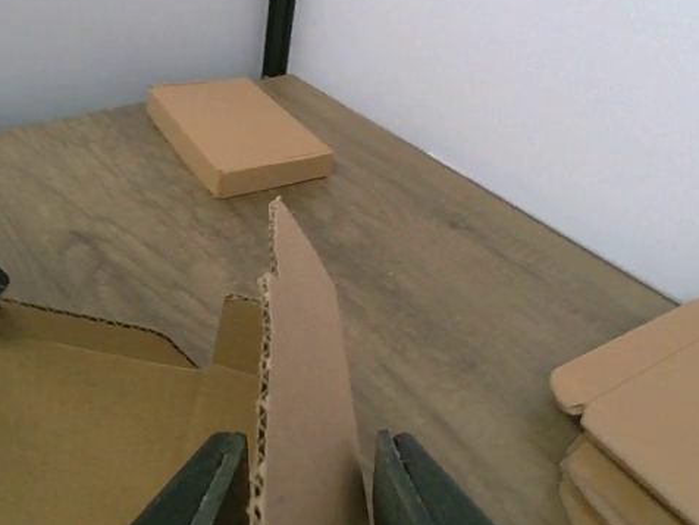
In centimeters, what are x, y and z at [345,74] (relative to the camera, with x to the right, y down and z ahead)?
(-0.6, -26.5, 80.9)

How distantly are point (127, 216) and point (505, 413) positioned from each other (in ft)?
1.19

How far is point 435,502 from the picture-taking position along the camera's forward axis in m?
0.07

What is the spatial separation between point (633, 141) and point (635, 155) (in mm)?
13

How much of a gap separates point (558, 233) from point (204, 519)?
0.66 m

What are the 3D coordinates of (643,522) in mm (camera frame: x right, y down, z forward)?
(180, 159, 364)

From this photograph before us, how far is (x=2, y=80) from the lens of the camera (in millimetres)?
620

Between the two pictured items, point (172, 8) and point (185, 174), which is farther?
point (172, 8)

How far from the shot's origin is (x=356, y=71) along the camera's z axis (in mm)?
795

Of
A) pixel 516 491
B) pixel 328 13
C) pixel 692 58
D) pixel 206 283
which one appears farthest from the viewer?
pixel 328 13

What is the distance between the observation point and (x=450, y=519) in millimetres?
66

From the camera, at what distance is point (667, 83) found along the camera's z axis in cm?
54.1

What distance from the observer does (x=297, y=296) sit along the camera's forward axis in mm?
107

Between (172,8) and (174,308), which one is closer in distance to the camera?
(174,308)

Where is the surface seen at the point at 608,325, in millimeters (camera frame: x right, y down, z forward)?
(228, 56, 525)

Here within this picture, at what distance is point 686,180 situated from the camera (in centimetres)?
56.1

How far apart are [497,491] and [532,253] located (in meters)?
0.28

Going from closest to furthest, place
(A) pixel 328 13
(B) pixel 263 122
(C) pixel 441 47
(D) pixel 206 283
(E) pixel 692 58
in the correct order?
1. (D) pixel 206 283
2. (E) pixel 692 58
3. (B) pixel 263 122
4. (C) pixel 441 47
5. (A) pixel 328 13

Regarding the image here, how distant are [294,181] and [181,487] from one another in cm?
54.7

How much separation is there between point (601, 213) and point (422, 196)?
0.19 metres

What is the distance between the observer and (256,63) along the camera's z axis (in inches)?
34.54

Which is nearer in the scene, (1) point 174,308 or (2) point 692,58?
(1) point 174,308

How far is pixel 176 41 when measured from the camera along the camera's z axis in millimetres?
756
